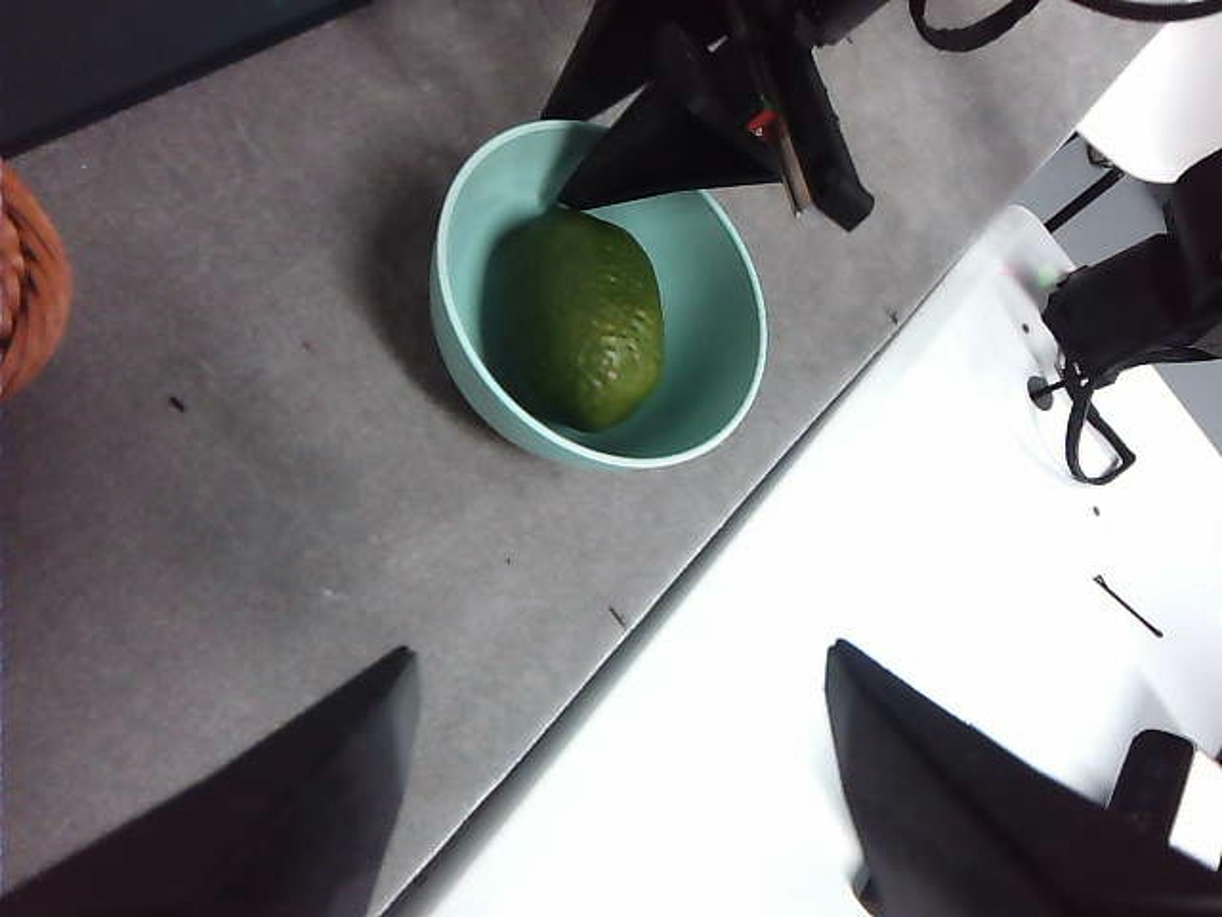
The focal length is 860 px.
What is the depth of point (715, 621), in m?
0.33
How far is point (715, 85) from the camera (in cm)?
25.5
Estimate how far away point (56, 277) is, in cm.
19.9
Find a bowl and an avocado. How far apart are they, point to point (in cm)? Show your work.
Bowl: at (736, 411), depth ~ 28.2 cm
Avocado: at (579, 316), depth ~ 27.8 cm
Gap in the image plane ~ 5.9 cm
Depth gap = 28.2 - 27.8 = 0.4 cm
Straight-line distance = sqrt(gap in the image plane**2 + depth gap**2) = sqrt(5.9**2 + 0.4**2) = 5.9 cm
